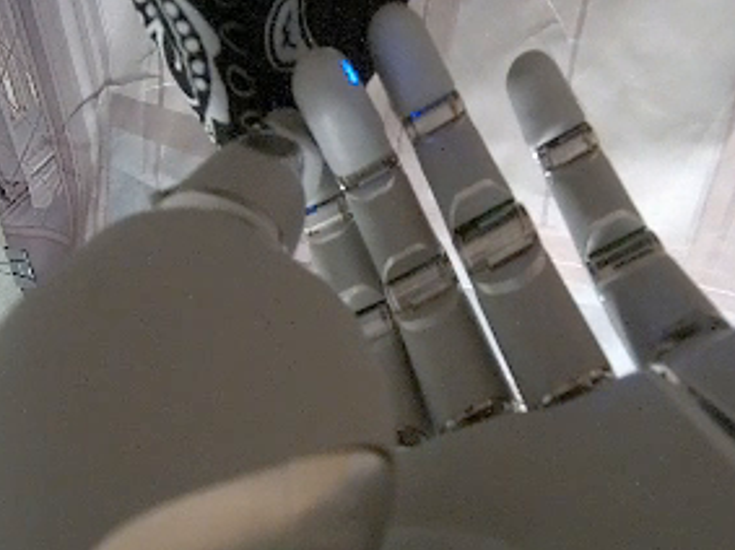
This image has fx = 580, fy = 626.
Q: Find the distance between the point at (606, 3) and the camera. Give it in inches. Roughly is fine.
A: 11 in
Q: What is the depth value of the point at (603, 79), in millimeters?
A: 299 mm
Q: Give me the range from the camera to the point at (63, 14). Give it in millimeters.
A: 552 mm
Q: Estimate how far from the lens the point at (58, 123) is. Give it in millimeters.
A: 617 mm
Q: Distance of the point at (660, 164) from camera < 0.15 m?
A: No
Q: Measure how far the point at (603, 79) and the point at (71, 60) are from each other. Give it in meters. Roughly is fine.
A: 0.50 m
